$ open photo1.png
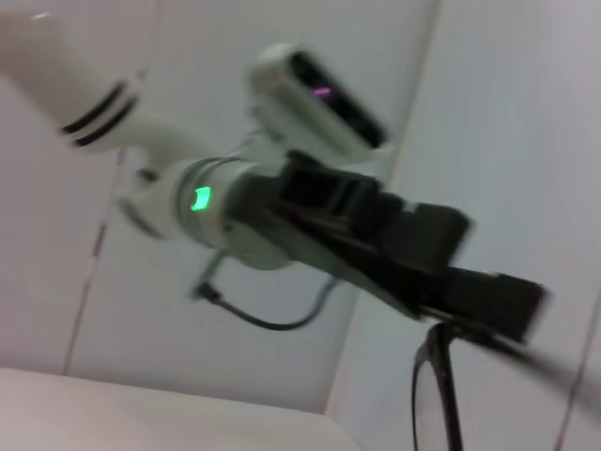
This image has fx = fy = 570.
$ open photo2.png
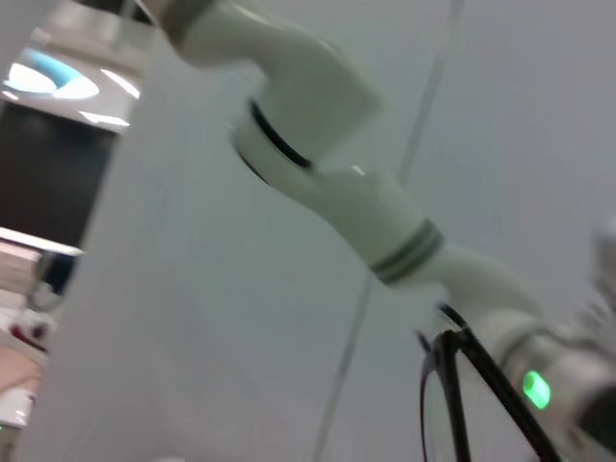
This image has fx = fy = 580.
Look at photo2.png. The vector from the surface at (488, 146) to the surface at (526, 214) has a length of 0.104 m.
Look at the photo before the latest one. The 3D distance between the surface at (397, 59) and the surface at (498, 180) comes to 0.274 m.
